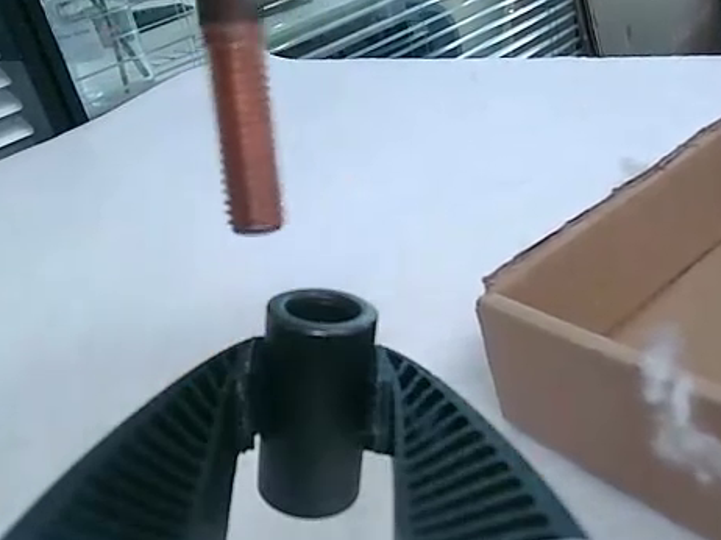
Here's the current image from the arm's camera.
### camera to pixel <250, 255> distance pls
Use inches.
12.0 in

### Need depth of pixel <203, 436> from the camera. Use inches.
4.0 in

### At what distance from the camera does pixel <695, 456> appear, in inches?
5.7 in

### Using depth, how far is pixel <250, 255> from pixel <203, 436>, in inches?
8.2 in

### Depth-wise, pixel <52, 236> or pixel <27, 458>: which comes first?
pixel <27, 458>

